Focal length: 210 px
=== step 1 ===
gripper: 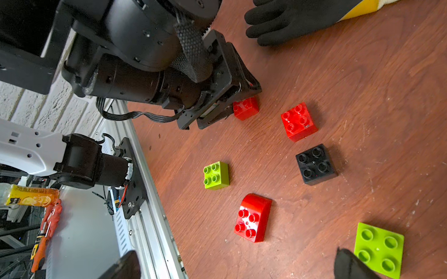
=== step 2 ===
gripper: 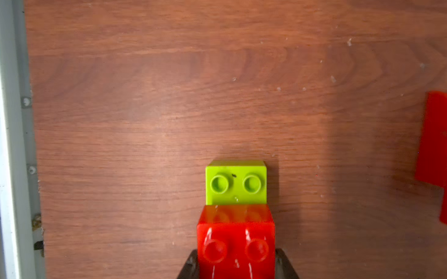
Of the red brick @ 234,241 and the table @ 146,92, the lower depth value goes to the red brick.
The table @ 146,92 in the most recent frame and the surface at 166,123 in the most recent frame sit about 0.8in from each other.
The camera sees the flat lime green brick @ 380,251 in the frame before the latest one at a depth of 6.0in.
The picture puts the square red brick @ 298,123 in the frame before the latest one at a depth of 9.1in.
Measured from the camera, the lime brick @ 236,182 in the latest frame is 4.0in away.
